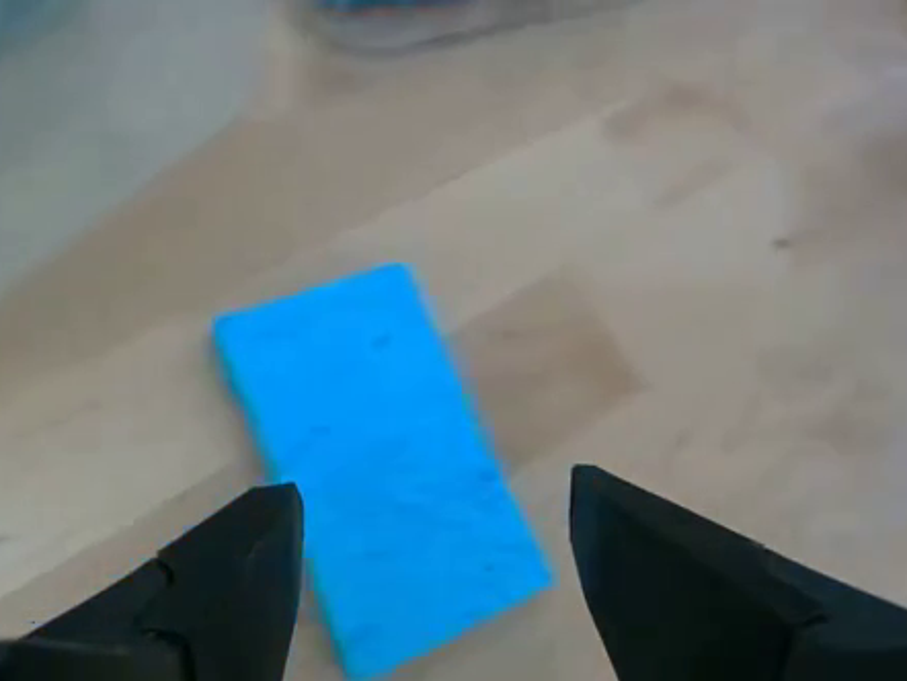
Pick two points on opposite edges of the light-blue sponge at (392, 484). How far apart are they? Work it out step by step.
True size ≈ 10.0 cm
Endpoints: (315, 288), (453, 637)
Size in the image = sqrt((453 - 315)^2 + (637 - 288)^2) = 375 px
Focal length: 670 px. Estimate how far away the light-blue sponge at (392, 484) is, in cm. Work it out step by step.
Distance from the camera = focal length * true size / size in the image = 670 * 10.0 / 375 = 17.9 cm
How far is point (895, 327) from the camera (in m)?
0.25
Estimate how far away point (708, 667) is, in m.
0.07
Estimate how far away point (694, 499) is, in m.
0.21
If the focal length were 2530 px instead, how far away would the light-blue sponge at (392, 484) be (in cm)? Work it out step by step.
Distance from the camera = focal length * true size / size in the image = 2530 * 10.0 / 375 = 67.5 cm
